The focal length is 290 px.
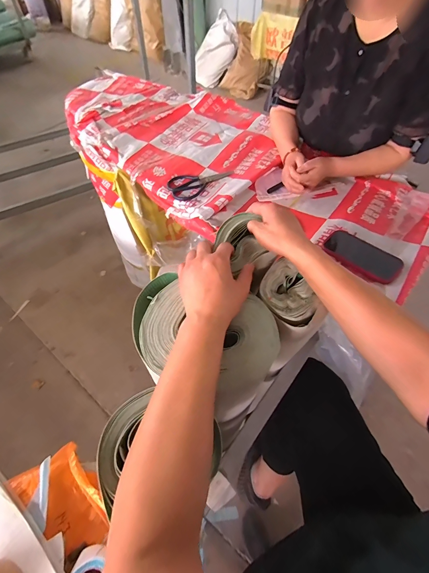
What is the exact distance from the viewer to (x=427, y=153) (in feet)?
2.55

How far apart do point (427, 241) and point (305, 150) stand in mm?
482

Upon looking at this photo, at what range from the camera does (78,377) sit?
1.48 meters

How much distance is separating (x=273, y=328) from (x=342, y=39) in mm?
816

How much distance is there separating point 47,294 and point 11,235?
1.965ft

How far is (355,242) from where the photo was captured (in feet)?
2.21

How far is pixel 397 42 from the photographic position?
0.68 metres

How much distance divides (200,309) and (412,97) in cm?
77.8

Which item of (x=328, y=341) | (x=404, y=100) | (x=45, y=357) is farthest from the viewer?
(x=45, y=357)

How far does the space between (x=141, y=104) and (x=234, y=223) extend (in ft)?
2.65

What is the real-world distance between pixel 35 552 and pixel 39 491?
0.241 feet

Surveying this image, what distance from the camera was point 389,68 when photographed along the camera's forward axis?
0.70 m

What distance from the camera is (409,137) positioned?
0.77 meters

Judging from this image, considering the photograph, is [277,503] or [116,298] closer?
[277,503]

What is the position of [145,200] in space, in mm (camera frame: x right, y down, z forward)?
(-226, -281, 939)

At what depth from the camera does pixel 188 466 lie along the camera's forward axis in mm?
260

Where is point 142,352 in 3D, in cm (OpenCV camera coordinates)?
(-9.1, 8.3, 36.1)

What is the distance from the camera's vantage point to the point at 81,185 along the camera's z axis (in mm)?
2281

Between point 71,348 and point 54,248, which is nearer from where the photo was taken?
point 71,348

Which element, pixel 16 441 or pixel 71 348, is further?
pixel 71 348

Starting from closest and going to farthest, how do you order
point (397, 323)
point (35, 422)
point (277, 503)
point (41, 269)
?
1. point (397, 323)
2. point (277, 503)
3. point (35, 422)
4. point (41, 269)

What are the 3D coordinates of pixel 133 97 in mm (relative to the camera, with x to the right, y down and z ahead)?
(-295, -688, 1043)

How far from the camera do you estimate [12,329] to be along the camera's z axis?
1628mm
